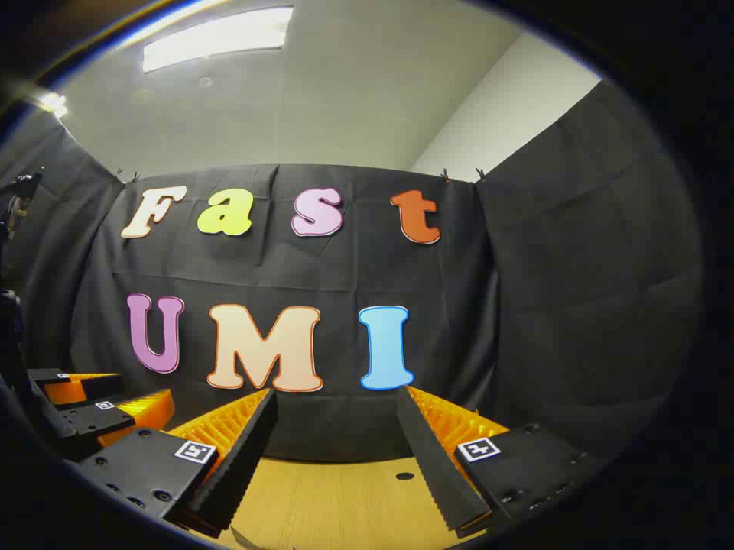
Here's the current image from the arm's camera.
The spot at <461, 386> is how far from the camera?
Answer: Approximately 77.2 cm
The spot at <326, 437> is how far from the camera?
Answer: Approximately 61.6 cm
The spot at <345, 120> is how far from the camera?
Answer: Approximately 188.1 cm
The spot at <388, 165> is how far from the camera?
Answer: Approximately 258.2 cm
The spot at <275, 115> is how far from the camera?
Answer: Approximately 170.7 cm
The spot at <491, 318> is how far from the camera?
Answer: Approximately 86.5 cm
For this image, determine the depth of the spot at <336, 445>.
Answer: Approximately 61.1 cm
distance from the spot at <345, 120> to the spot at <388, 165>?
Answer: Approximately 85.3 cm
